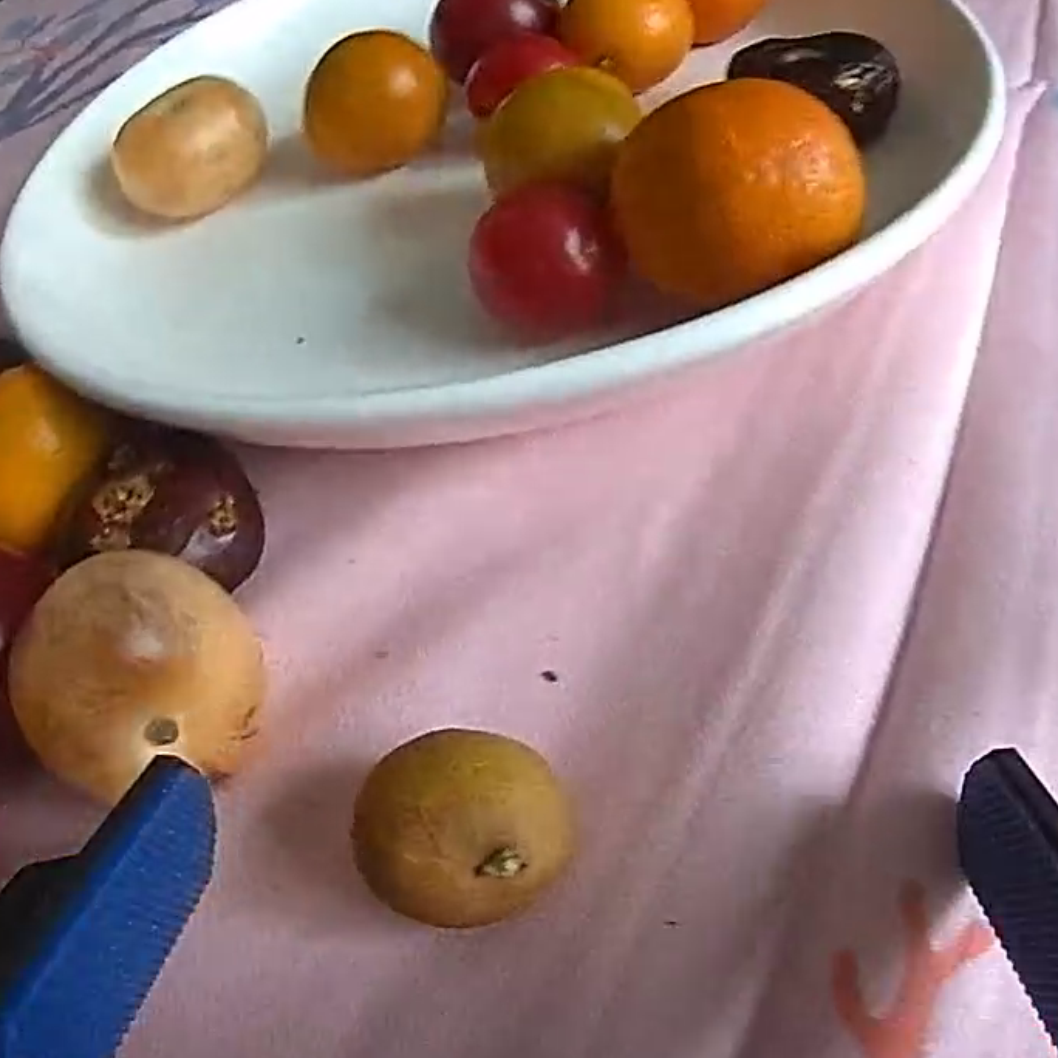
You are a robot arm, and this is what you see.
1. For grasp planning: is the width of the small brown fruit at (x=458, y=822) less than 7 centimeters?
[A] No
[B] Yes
B
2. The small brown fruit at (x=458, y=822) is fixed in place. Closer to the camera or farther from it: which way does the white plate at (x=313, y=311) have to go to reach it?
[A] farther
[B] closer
B
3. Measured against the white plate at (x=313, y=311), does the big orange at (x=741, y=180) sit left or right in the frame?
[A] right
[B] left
A
